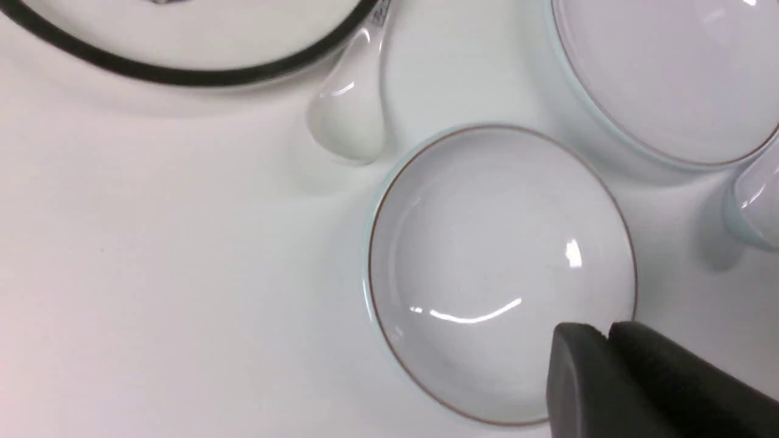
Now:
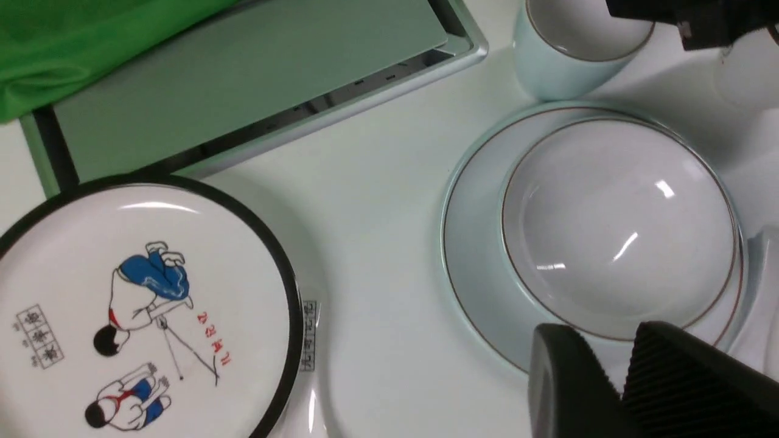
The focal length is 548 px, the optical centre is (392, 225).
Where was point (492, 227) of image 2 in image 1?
out of view
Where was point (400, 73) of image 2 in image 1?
out of view
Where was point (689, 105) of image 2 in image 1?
out of view
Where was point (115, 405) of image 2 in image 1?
out of view
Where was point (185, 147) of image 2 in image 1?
out of view
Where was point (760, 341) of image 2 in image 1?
[761, 191]
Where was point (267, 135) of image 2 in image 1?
out of view
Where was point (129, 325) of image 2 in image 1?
out of view
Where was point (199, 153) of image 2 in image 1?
out of view
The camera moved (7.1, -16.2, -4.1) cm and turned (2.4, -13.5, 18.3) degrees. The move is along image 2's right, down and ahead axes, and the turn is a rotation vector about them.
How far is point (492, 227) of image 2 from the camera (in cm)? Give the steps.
Same point in image 1: out of view, so can't triangulate
Estimated depth ≈ 33.3 cm
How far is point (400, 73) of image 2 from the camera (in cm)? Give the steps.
Same point in image 1: out of view, so can't triangulate
Estimated depth ≈ 36.4 cm
